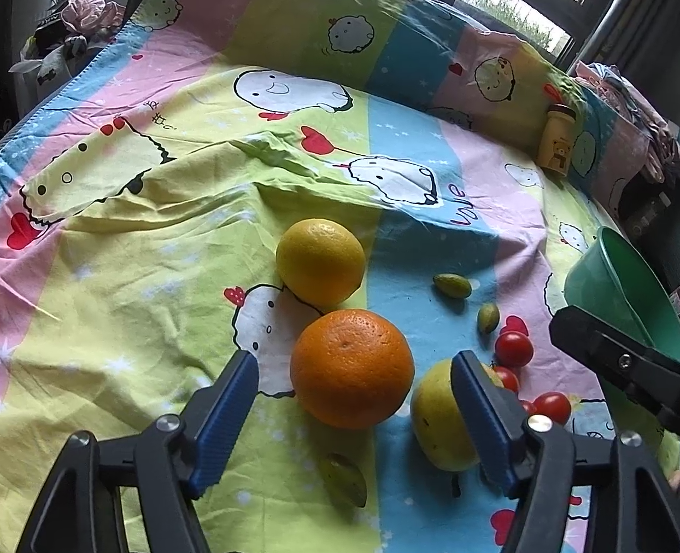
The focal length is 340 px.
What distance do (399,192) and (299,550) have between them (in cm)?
28.0

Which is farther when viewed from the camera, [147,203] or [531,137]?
[531,137]

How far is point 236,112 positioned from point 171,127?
3.10 inches

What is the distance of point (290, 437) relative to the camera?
16.0 centimetres

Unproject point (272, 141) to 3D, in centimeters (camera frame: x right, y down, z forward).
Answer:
(-6.1, -11.9, 27.8)

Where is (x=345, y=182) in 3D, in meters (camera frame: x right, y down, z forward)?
(0.004, -0.081, 0.281)

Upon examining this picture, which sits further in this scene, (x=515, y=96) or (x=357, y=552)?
(x=515, y=96)

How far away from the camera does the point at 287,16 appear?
1.341 feet

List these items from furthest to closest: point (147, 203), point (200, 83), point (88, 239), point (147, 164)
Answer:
1. point (200, 83)
2. point (147, 164)
3. point (147, 203)
4. point (88, 239)

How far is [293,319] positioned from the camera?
0.20 metres

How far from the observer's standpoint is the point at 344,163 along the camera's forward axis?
1.024 feet

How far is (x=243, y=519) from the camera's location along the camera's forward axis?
11.7 centimetres

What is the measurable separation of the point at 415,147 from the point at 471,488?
1.206 feet

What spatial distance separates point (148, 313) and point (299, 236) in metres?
0.10

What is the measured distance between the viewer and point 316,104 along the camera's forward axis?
37.0 centimetres

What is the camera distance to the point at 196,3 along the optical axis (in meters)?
0.36

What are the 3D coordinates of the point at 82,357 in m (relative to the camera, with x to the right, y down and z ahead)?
(-0.140, 0.044, 0.138)

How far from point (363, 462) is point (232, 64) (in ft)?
1.66

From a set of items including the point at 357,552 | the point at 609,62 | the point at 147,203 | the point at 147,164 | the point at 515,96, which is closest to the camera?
the point at 357,552

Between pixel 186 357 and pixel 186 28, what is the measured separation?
1.658 ft

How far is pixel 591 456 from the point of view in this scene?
58mm

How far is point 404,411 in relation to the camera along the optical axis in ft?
0.62

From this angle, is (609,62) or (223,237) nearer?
(223,237)
